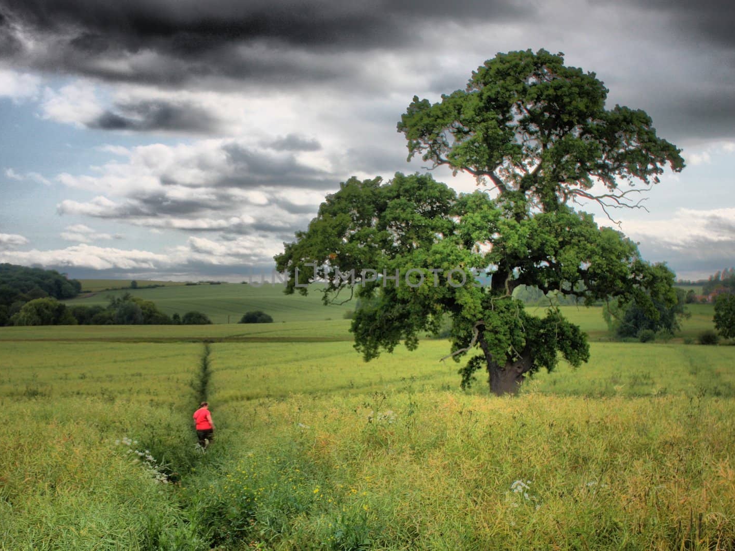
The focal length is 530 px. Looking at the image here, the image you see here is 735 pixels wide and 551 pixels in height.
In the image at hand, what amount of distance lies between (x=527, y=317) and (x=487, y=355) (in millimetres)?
2289

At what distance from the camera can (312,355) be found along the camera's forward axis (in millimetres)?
45015

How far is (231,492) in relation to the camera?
28.7 ft

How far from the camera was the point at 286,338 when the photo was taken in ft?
209

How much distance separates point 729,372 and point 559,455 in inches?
1365

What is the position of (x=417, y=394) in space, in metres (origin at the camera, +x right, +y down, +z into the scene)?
(1.65, 3.96, 17.47)

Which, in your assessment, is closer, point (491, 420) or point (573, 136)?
point (491, 420)

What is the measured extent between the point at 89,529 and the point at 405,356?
3990cm

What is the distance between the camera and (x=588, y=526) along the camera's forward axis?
6.64 meters

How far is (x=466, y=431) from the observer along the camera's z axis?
1094 cm

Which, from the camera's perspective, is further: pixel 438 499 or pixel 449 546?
pixel 438 499

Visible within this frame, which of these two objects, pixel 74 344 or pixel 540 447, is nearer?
pixel 540 447

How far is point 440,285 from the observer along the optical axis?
63.9 feet

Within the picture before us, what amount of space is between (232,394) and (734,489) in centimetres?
2255

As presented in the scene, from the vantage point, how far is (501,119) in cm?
2150

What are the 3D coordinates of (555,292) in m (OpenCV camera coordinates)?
(7.64, 0.67, 21.43)

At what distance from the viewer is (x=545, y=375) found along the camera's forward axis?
33.2 m

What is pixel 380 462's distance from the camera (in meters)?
9.73

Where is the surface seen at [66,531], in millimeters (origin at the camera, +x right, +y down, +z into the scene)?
(-4091, 3480, 7154)

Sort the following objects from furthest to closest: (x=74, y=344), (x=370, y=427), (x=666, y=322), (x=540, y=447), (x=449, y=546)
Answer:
(x=666, y=322), (x=74, y=344), (x=370, y=427), (x=540, y=447), (x=449, y=546)

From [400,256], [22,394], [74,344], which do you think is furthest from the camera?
[74,344]

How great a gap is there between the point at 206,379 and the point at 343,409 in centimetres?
1932

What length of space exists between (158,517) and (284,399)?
17395 millimetres
